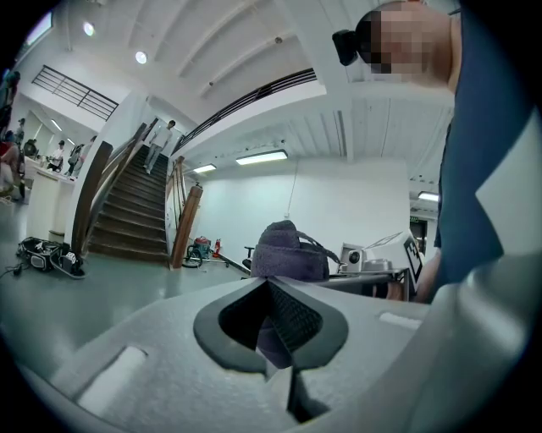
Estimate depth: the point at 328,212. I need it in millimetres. 1921 millimetres
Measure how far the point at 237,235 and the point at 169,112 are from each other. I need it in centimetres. 669 centimetres
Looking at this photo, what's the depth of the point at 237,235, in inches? 111 inches
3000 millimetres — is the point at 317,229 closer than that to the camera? Yep
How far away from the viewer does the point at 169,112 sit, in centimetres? 410 centimetres
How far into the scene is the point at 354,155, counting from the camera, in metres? 1.90 metres
